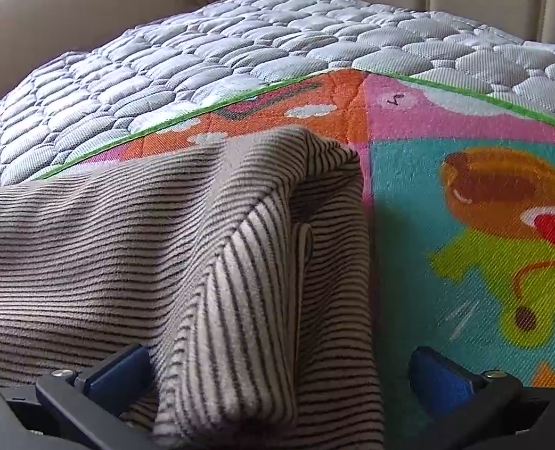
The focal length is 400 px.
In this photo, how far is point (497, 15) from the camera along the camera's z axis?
429 millimetres

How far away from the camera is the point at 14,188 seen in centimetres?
19.9

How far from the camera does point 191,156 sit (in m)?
0.197

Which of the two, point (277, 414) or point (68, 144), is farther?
point (68, 144)

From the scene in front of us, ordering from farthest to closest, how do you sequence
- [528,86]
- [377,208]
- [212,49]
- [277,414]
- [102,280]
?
[212,49]
[528,86]
[377,208]
[102,280]
[277,414]

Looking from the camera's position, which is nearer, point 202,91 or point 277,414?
point 277,414

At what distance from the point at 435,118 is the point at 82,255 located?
0.780 feet

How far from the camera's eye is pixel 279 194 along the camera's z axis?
0.500 ft

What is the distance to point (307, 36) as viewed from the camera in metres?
0.453

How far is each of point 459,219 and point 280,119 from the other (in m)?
0.153

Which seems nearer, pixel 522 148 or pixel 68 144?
pixel 522 148

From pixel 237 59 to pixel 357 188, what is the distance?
1.004ft

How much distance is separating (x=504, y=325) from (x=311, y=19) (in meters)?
0.511

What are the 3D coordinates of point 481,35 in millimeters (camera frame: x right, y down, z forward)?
(258, -247, 418)

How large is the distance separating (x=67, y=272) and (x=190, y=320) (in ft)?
0.256

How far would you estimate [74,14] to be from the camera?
4.140ft

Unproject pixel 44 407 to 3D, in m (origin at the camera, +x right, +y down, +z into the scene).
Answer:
(-0.054, 0.041, 0.073)

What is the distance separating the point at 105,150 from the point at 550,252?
32.9 centimetres

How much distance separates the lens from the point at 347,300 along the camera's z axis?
0.148 m

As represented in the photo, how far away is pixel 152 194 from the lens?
183 mm

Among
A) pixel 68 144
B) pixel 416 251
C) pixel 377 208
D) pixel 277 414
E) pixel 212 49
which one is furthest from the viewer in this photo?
pixel 212 49

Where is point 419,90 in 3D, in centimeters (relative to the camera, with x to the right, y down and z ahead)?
(11.3, -10.9, 29.2)

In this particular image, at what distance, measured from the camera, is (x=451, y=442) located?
0.059 meters
